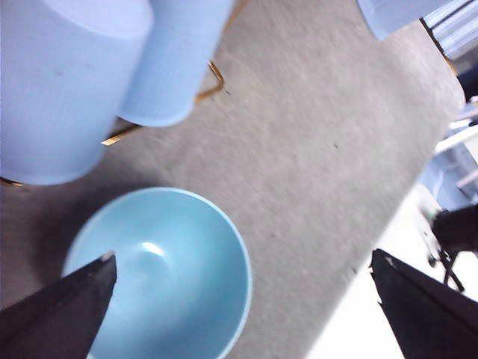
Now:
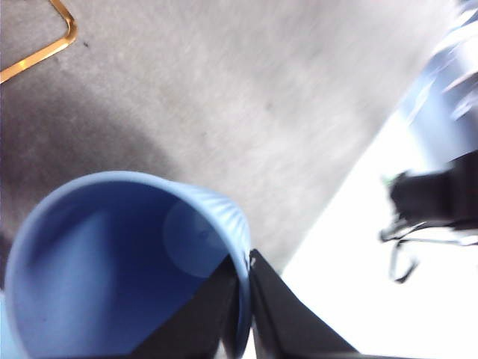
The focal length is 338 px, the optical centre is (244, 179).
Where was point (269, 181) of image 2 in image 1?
[341, 198]
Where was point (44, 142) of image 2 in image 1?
[205, 144]
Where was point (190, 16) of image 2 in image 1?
[284, 84]
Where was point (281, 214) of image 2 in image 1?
[351, 224]
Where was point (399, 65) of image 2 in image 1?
[425, 133]
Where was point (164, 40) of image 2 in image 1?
[270, 95]
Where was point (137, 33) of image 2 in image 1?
[255, 90]
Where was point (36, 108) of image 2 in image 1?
[202, 124]
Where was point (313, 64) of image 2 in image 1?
[363, 123]
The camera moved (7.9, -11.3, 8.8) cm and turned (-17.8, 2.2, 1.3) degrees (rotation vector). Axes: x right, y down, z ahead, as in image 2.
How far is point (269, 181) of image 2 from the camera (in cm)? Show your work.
Same point in image 1: (341, 198)
Lens distortion: small
With the camera's turn undone = (341, 198) rotated by (17.8, -2.2, -1.3) degrees = (329, 89)
Disparity in y = 89 - 181 = -92 px
Pixels from centre = 89 - 179 = -90 px
Depth = (focal length × move down - pixels from centre × move ahead) / disparity = (338 × (-11.3) - (-90) × 8.8) / (-92) = (-3819.4 - (-792)) / (-92) = -3027.4 / (-92) = 32.9 cm
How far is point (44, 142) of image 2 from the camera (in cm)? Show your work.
Same point in image 1: (205, 144)
Lens distortion: small
With the camera's turn undone = (205, 144) rotated by (17.8, -2.2, -1.3) degrees = (186, 31)
Disparity in x = 186 - 44 = 142 px
Pixels from centre = 186 - 244 = -58 px
Depth = (focal length × move right - pixels from centre × move ahead) / disparity = (338 × 7.9 - (-58) × 8.8) / 142 = (2670.2 - (-510.4)) / 142 = 3180.6 / 142 = 22.4 cm
